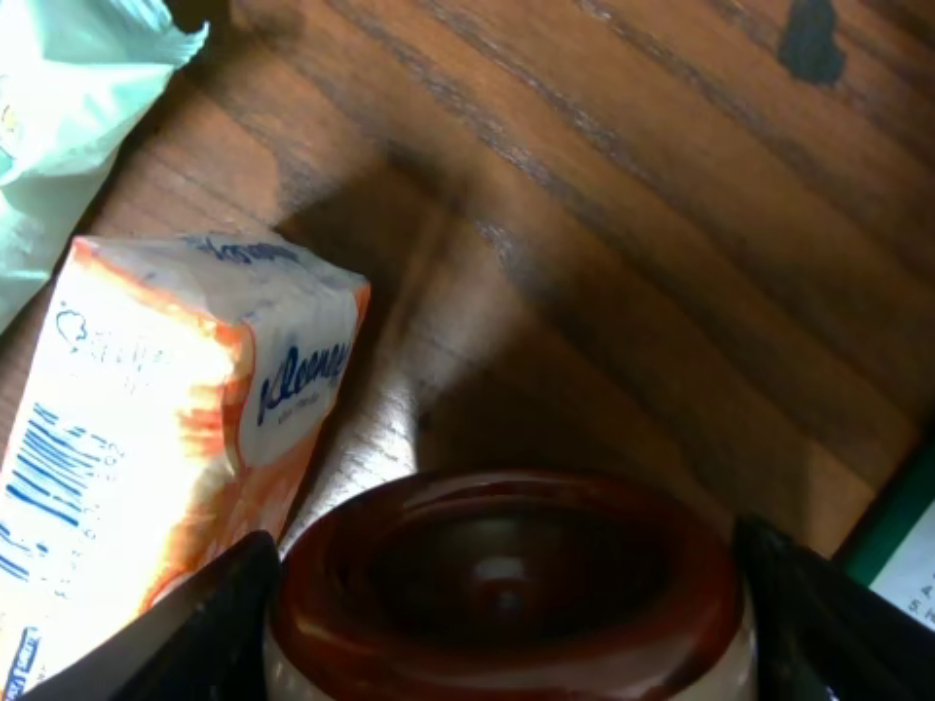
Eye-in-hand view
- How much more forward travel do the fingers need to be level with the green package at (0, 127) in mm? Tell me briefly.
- About 31mm.
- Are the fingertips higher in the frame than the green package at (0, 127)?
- No.
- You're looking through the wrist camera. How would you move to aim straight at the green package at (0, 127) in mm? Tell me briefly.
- Move 77mm to the left and 62mm up.
